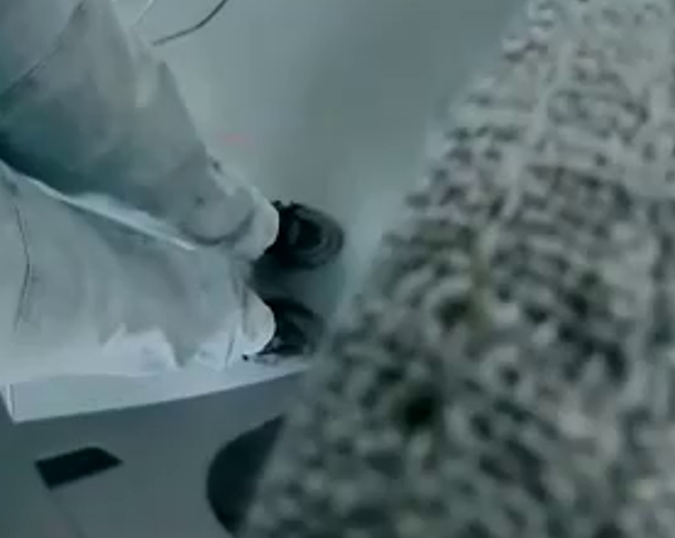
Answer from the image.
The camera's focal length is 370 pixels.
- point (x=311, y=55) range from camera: 958 mm
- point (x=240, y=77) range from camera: 996 mm
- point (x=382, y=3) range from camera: 936 mm
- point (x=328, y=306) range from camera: 867 mm
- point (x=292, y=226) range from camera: 807 mm
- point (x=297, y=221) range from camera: 813 mm
